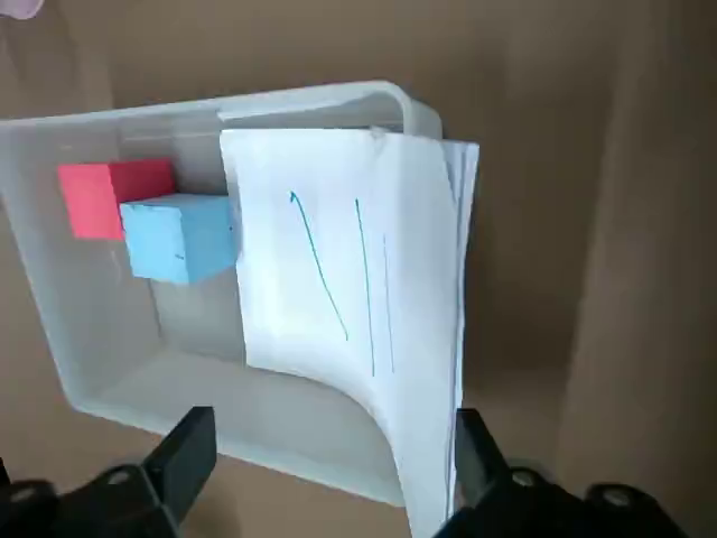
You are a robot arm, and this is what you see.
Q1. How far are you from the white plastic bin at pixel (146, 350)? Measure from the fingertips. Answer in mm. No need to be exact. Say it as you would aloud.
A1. Three hundred fifty-nine millimetres.

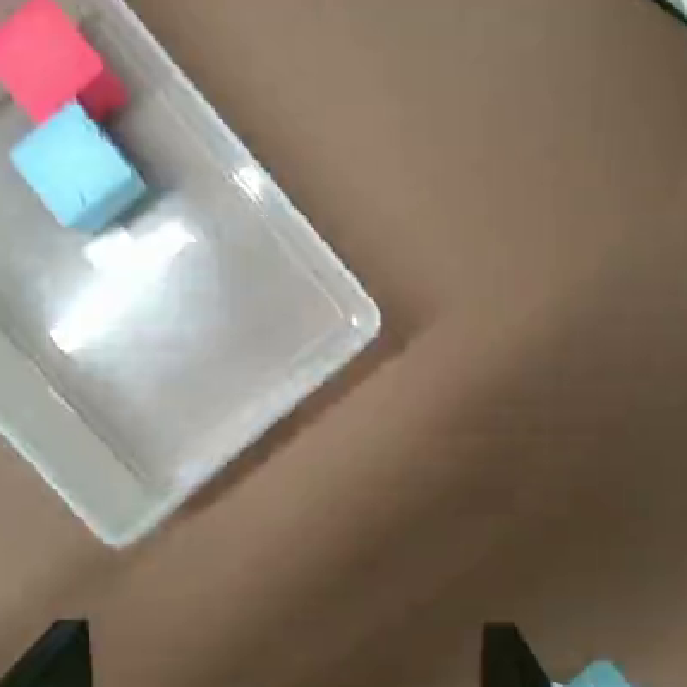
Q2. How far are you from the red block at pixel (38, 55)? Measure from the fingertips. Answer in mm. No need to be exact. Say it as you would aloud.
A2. Four hundred thirty-nine millimetres.

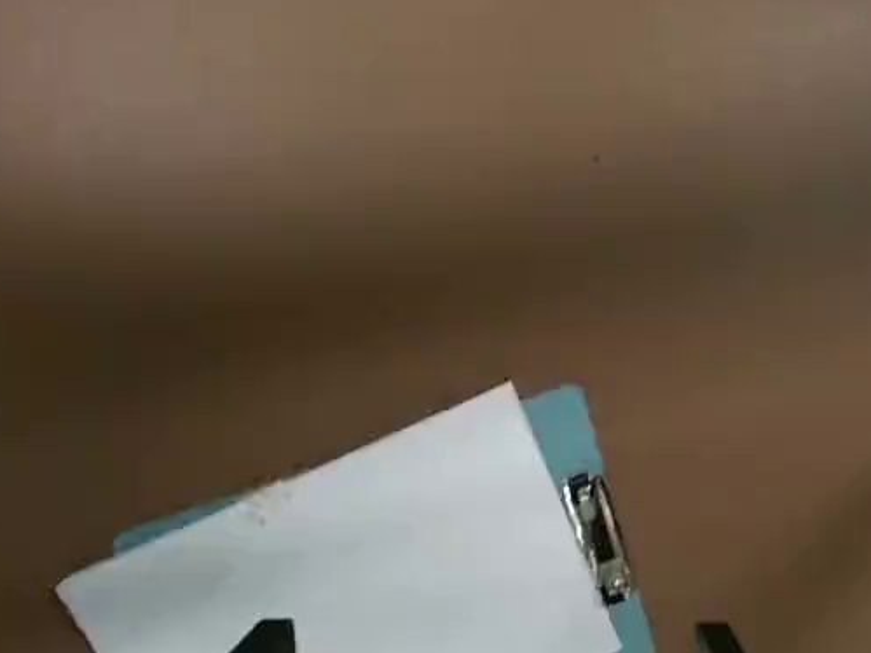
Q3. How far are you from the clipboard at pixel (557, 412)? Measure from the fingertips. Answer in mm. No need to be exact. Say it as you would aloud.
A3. Three hundred ten millimetres.

